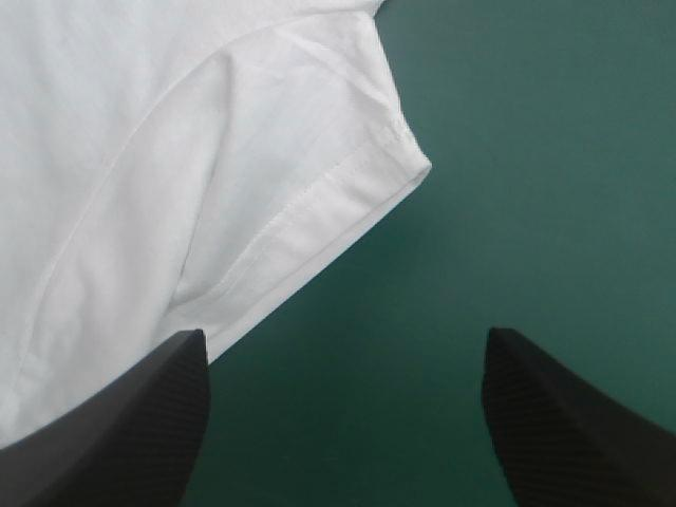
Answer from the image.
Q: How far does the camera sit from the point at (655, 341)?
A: 22.8 cm or so.
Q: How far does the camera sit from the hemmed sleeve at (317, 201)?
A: 21.5 cm or so.
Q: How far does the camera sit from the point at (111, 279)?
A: 21.9 cm or so.
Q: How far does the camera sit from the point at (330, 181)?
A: 21.4 cm or so.
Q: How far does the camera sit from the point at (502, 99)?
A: 21.4 cm or so.
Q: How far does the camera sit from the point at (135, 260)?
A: 21.7 cm or so.
